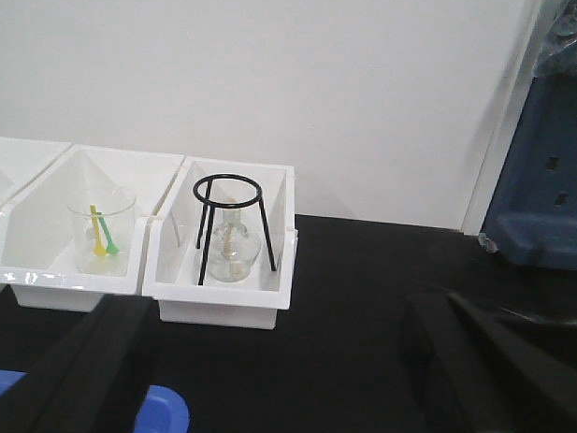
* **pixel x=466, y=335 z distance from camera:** 9.5 cm
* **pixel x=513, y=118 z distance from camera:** 66.4 cm
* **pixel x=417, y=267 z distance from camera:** 66.8 cm
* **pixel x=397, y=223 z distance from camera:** 76.8 cm
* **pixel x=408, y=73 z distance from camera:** 64.7 cm
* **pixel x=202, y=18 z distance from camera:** 61.6 cm
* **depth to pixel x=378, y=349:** 52.4 cm
